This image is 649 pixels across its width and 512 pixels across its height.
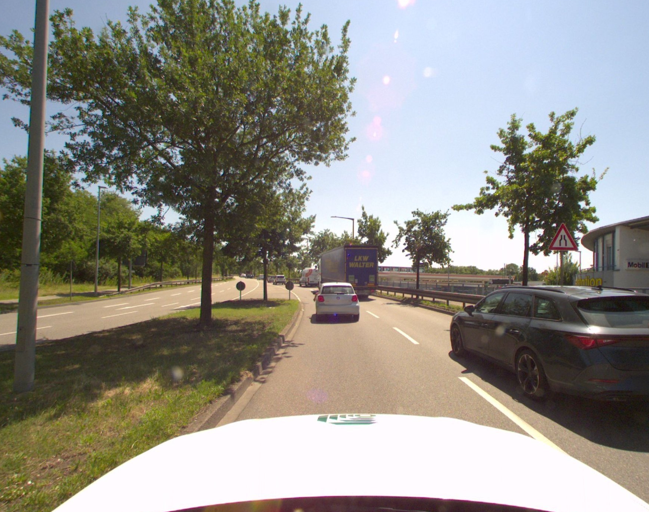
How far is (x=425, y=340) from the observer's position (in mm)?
8932

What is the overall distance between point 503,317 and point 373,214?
108 feet

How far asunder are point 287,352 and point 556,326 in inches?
204

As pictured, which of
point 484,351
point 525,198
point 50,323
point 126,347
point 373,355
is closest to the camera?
point 484,351

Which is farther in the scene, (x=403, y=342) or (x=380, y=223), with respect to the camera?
(x=380, y=223)

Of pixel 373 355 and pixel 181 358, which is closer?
pixel 181 358

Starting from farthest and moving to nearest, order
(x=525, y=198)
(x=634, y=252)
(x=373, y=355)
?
(x=634, y=252) > (x=525, y=198) > (x=373, y=355)

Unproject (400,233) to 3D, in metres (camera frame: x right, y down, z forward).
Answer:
(5.36, -1.52, 25.00)

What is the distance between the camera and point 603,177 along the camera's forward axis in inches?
445

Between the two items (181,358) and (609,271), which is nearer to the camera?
(181,358)

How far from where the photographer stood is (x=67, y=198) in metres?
24.8

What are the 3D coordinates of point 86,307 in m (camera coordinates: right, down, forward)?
(-14.36, 3.12, 22.45)

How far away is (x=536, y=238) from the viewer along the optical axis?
12.3 m

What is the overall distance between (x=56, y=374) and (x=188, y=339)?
11.0 feet

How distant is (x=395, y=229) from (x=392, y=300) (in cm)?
514

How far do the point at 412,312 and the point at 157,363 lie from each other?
12405 millimetres

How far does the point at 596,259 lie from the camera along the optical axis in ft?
86.8

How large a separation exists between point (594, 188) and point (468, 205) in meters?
3.80

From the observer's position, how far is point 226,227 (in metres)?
11.1

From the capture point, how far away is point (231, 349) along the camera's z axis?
7013 mm

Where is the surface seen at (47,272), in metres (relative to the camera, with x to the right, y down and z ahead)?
(-26.93, 1.64, 36.65)

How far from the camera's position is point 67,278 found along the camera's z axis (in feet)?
136

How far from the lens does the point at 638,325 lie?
355 centimetres
